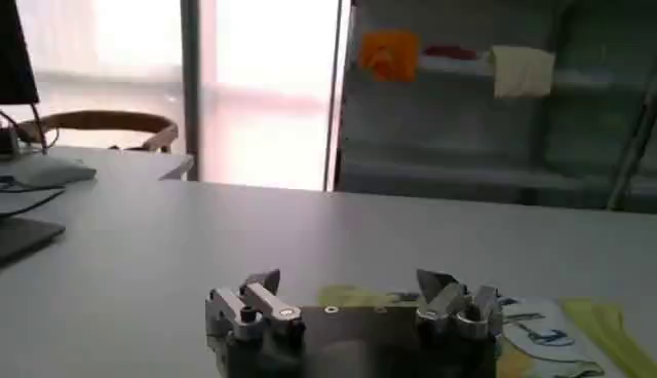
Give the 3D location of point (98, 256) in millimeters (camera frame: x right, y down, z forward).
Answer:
(-246, 67, 356)

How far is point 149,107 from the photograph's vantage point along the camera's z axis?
1.710 m

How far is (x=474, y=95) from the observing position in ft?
4.837

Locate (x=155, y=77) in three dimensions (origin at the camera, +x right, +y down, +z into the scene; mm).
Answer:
(-862, -573, 1667)

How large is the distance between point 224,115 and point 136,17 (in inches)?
23.36

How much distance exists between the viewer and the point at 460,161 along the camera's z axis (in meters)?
1.314

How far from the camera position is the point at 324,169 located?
1.704m

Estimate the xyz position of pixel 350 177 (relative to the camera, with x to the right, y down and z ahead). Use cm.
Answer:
(9.5, -7.3, 153.8)

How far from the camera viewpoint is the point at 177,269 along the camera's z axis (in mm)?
346

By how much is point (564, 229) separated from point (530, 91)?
745 mm

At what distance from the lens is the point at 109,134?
1661 mm

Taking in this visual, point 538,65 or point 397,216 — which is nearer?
point 397,216

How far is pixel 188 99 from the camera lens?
166.2 centimetres

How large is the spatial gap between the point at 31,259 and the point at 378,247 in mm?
375

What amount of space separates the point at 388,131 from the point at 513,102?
1.867ft

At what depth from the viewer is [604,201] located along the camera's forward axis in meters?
1.176

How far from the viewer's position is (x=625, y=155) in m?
1.112

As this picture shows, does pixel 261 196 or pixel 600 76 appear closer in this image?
pixel 261 196

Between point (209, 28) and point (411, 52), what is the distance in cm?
102.7

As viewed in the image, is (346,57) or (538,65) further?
(538,65)

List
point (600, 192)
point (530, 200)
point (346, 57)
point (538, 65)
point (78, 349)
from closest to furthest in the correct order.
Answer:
point (78, 349)
point (346, 57)
point (538, 65)
point (600, 192)
point (530, 200)

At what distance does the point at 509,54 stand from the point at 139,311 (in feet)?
4.013

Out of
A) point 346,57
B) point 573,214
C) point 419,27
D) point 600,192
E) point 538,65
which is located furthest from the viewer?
point 419,27
